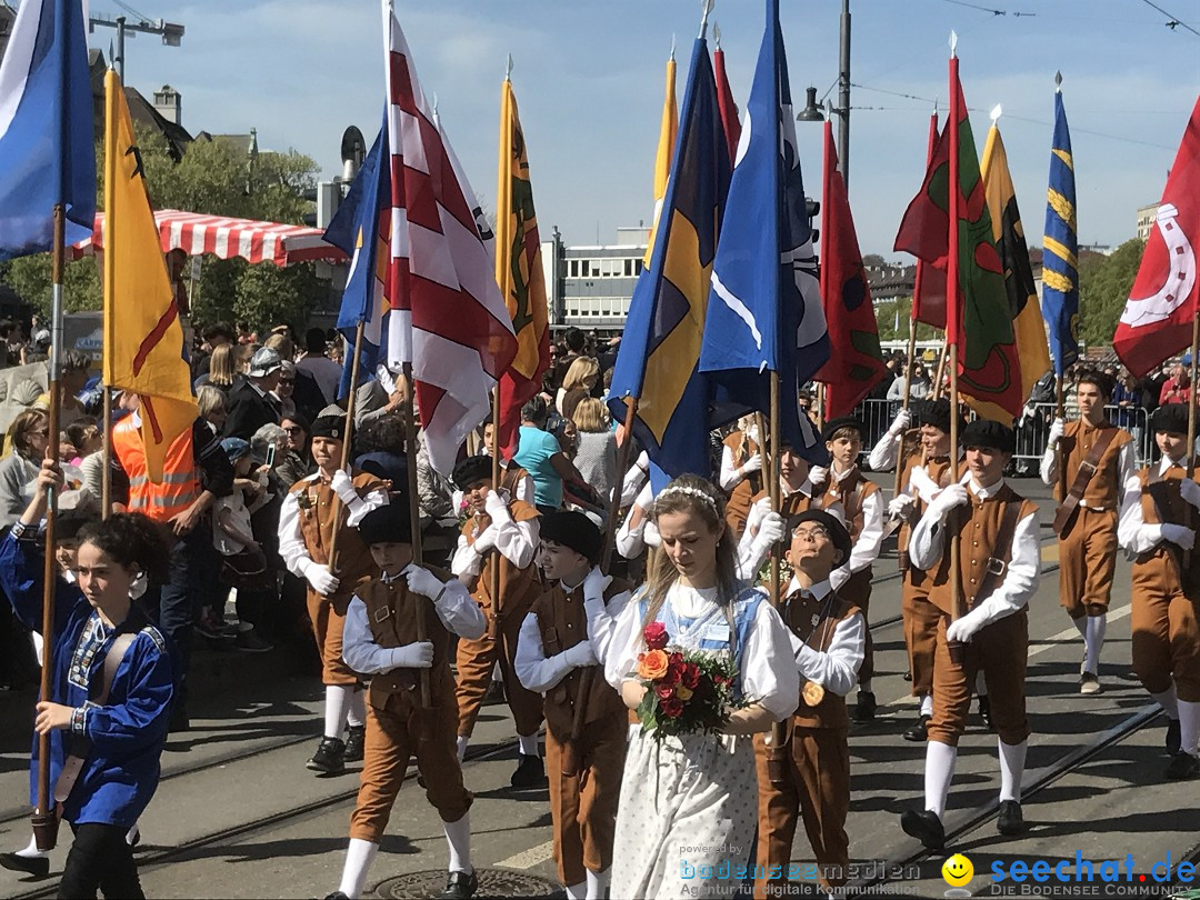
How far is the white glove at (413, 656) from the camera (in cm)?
661.3
